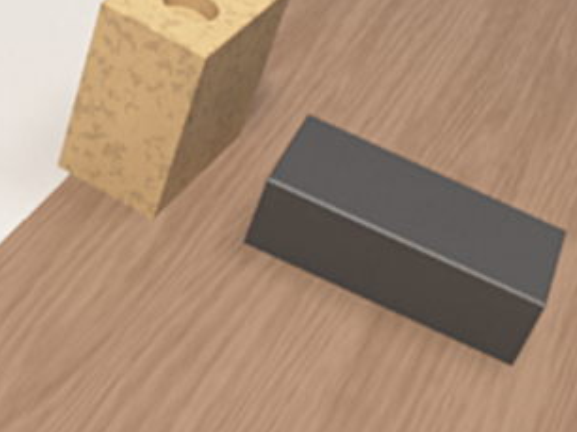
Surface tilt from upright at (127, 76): 0 degrees
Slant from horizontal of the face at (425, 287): 90 degrees
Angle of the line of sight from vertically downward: 54 degrees
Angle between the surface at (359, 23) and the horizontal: 0 degrees
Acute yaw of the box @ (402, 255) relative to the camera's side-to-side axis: 18 degrees
